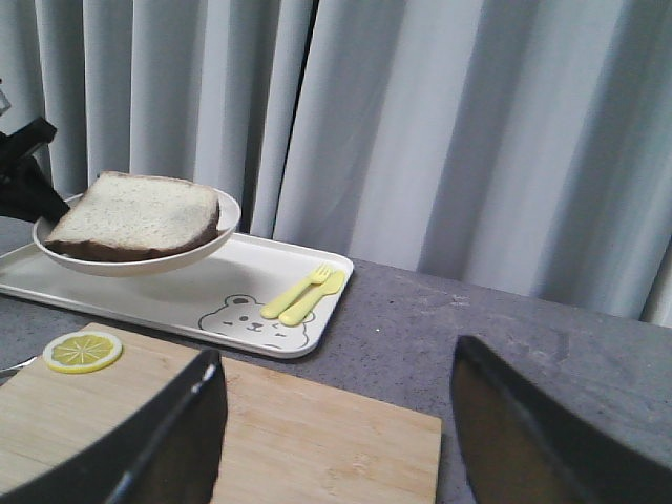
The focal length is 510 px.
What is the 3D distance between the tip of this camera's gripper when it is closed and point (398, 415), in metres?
0.319

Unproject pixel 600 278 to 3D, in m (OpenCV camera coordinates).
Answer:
(0.363, 0.053, 0.722)

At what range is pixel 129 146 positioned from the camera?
0.844 meters

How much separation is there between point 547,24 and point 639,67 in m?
0.124

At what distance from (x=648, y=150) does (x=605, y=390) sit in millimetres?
320

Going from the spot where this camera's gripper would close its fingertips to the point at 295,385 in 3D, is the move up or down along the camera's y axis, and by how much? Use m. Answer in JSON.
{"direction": "down", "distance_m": 0.090}

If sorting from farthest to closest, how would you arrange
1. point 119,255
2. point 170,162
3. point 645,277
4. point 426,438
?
point 170,162
point 645,277
point 119,255
point 426,438

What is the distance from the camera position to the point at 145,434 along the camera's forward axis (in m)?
0.080

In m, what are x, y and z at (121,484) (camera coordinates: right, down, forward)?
(-0.029, 0.032, 0.069)

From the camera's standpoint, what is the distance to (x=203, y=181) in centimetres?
80.4

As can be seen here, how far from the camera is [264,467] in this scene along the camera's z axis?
1.140 ft

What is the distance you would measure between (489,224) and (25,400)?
0.590 metres

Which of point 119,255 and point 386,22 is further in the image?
point 386,22

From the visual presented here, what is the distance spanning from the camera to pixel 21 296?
1.743ft

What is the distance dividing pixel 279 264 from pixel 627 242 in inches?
18.08

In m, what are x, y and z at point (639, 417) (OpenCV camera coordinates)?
(0.279, 0.164, 0.481)

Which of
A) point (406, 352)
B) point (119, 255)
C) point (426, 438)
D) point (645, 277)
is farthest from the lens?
point (645, 277)

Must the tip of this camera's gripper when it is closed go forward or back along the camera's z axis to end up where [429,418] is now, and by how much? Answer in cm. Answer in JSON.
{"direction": "forward", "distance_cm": 29.9}

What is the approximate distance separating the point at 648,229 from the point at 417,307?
12.09 inches

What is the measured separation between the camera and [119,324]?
20.03 inches

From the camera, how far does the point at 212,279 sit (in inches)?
24.44

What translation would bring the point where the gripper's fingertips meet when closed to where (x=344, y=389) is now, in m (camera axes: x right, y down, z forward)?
(0.004, 0.102, 0.350)

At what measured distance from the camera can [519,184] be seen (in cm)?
70.3

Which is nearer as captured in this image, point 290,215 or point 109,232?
point 109,232

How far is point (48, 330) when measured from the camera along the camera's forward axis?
48.7cm

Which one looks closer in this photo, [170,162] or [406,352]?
[406,352]

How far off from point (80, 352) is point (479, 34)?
1.816 feet
